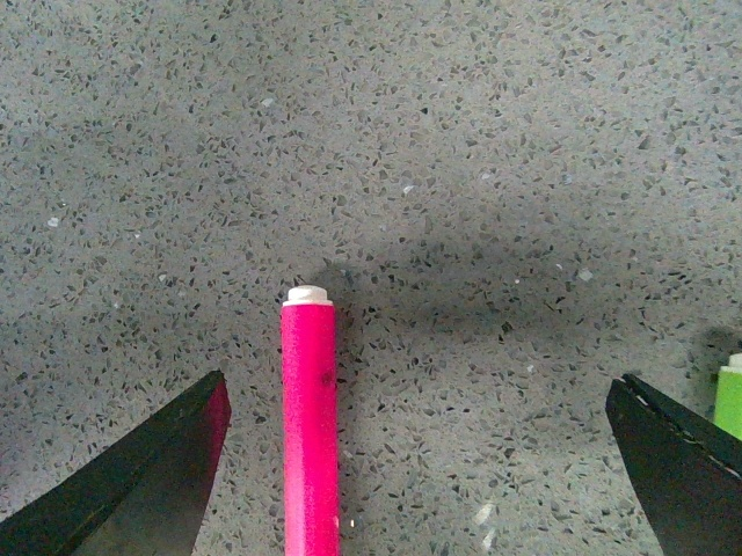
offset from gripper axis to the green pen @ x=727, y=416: Right: 3 in and down: 1 in.
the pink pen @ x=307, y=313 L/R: Left.
